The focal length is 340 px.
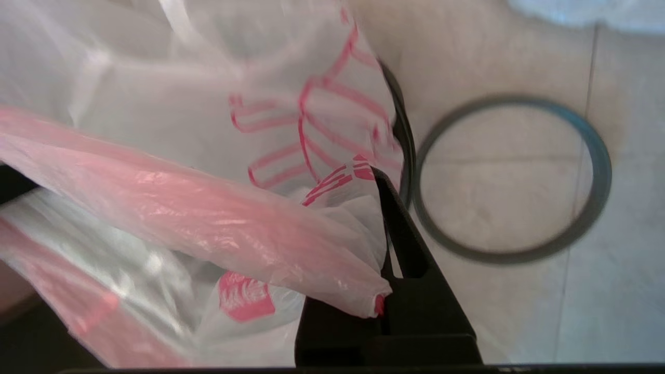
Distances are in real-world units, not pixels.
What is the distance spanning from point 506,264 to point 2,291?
2.856 ft

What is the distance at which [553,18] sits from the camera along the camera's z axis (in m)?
0.382

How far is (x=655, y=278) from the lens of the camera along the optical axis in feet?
1.527

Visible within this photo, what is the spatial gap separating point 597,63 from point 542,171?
144 millimetres

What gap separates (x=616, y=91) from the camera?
0.396m

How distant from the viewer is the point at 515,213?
0.487m

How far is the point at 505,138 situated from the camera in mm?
454

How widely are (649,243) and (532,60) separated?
30.3cm

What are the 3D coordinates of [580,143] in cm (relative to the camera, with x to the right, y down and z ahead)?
(32.3, -5.9, 43.0)

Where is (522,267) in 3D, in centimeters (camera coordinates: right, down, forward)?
(29.5, 12.4, 51.4)

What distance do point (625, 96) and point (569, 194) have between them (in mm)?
137

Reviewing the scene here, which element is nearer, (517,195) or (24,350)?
(517,195)

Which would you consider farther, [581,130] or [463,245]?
[463,245]

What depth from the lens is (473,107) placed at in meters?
0.450

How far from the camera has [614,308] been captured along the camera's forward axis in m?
0.499

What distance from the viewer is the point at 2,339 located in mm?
603

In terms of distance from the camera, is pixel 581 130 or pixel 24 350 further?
pixel 24 350

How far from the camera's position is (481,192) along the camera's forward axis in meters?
0.489

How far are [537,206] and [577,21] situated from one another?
240 millimetres

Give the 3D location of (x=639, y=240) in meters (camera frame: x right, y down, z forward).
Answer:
(0.422, 0.072, 0.452)

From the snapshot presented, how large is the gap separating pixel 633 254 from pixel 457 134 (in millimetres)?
299
